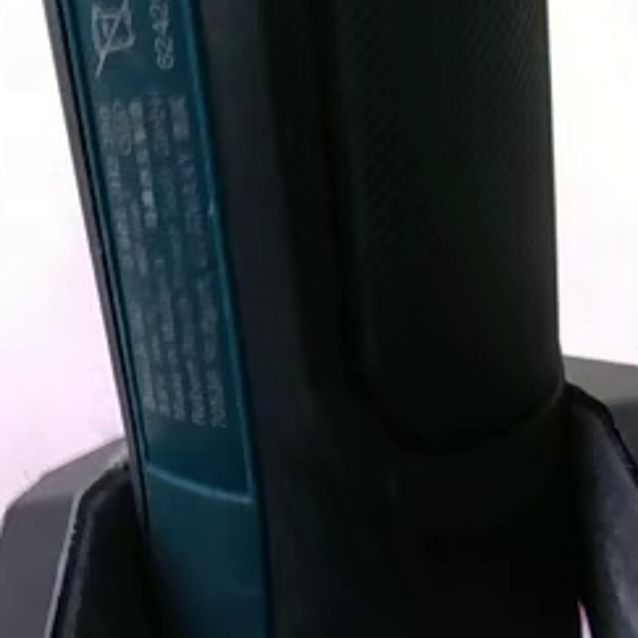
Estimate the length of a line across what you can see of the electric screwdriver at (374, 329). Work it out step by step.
Actual size ≈ 3.3 cm
Edge pixels: (111, 344), (554, 319)
Size in pixels = sqrt((554 - 111)^2 + (344 - 319)^2) = 444 px
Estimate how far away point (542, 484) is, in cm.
7.7
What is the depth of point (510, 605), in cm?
7.7
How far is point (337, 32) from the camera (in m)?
0.061
